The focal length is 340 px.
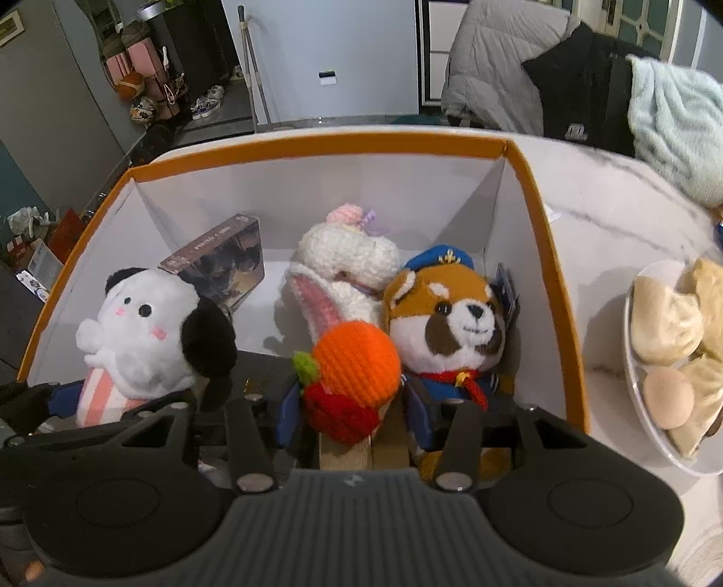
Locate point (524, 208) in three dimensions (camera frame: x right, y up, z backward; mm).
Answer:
(87, 53, -162)

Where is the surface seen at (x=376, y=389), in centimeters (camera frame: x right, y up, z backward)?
(0.4, -2.7, -10.7)

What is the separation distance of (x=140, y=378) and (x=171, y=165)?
0.160 metres

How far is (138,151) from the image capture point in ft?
5.469

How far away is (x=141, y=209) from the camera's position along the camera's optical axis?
222mm

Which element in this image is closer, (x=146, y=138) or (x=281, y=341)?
(x=281, y=341)

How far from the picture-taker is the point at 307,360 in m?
0.113

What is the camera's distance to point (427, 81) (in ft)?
4.703

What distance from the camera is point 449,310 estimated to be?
6.32 inches

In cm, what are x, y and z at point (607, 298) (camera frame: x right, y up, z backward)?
(21.8, 0.7, -24.3)

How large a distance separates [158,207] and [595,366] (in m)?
0.376

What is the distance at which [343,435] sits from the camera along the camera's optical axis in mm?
109

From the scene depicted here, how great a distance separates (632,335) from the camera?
18.5 cm

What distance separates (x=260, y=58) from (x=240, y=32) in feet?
0.646

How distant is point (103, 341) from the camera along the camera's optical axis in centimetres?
13.0

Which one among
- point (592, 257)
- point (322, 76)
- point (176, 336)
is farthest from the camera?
point (322, 76)

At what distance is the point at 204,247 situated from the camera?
205mm

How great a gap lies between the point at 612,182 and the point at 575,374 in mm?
358

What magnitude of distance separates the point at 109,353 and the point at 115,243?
0.124m

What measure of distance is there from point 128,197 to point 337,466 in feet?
0.807

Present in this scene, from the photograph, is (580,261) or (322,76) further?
(322,76)

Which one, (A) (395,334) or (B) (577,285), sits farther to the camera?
(B) (577,285)

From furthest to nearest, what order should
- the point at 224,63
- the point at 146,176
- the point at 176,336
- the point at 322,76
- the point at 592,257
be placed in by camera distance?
the point at 224,63
the point at 322,76
the point at 592,257
the point at 146,176
the point at 176,336
